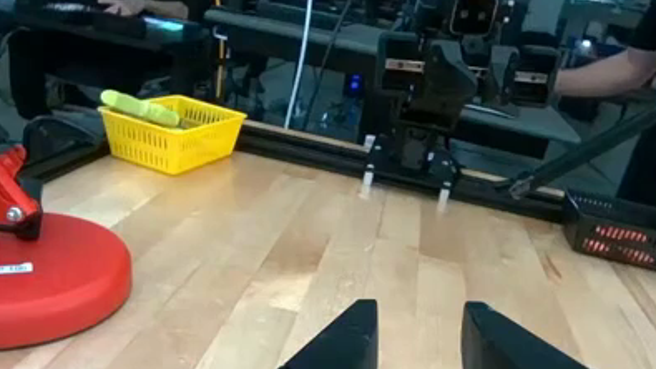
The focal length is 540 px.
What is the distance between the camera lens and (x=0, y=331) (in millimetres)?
325

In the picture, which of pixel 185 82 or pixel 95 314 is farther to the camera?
pixel 185 82

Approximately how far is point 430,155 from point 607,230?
0.810 feet

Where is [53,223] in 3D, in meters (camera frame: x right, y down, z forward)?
(-0.211, 0.031, 0.429)

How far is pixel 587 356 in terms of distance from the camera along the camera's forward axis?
0.422 meters

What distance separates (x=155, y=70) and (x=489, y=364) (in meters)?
2.629

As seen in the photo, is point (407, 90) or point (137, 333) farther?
point (407, 90)

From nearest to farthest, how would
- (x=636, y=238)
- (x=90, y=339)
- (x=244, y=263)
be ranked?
(x=90, y=339)
(x=244, y=263)
(x=636, y=238)

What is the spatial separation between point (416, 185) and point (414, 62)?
0.750ft

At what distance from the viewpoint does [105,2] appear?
2406 mm

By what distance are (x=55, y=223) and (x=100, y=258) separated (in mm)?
65

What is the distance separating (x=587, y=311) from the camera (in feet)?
1.628

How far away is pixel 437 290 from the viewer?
1.606ft

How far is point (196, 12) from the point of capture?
2.894 meters

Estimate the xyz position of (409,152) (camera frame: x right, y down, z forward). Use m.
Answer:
(0.112, -0.043, 0.735)

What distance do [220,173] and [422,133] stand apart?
267mm

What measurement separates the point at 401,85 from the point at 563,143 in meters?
0.612

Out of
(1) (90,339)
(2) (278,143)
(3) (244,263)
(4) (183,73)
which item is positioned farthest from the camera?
(4) (183,73)

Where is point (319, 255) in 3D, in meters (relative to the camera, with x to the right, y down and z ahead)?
(-0.007, 0.068, 0.516)

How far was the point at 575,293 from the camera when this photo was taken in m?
0.532

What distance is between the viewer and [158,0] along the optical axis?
276.2 centimetres

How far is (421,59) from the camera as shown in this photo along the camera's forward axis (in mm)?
557
